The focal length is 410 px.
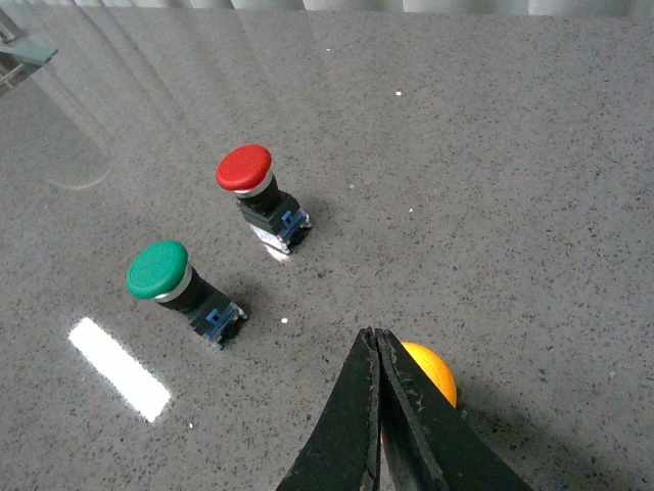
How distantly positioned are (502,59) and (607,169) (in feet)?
0.541

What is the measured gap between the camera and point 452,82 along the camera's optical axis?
0.386 meters

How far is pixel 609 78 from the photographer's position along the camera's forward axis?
1.081 feet

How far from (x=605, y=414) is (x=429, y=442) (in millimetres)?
186

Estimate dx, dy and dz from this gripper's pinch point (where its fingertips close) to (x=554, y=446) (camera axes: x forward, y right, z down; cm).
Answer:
(9.5, 10.2, 7.3)

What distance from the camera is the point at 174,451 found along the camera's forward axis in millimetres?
248

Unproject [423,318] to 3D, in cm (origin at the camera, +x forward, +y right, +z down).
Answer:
(25.5, 6.0, 4.3)

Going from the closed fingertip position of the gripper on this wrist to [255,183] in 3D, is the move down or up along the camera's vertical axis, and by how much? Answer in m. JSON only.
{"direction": "up", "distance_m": 0.065}

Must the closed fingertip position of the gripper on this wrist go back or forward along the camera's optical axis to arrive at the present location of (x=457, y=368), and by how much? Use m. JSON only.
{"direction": "forward", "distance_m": 0.130}

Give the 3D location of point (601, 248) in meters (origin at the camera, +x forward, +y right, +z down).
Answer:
(0.248, 0.168, -0.001)

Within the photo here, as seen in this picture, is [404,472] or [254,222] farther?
[254,222]

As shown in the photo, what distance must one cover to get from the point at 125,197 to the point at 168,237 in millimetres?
103

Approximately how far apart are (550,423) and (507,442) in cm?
2.3

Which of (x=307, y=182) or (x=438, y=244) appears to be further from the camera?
(x=307, y=182)

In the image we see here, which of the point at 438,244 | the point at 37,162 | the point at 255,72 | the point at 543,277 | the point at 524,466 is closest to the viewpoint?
the point at 524,466

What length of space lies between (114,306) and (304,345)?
177mm

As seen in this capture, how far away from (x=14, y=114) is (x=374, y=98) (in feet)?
2.132

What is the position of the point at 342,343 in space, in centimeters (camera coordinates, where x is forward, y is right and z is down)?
(26.0, 1.0, 5.9)

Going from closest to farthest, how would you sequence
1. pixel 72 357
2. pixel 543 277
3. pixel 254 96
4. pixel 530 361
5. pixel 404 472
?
1. pixel 404 472
2. pixel 530 361
3. pixel 543 277
4. pixel 72 357
5. pixel 254 96

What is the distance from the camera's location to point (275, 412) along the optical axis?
0.245 meters

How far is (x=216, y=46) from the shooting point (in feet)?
1.967

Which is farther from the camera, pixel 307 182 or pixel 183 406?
pixel 307 182

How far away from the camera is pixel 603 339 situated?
0.217 m

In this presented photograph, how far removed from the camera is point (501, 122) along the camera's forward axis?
0.337 m

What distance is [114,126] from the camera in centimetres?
54.3

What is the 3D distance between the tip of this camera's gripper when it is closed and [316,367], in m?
0.164

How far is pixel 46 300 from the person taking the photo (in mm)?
368
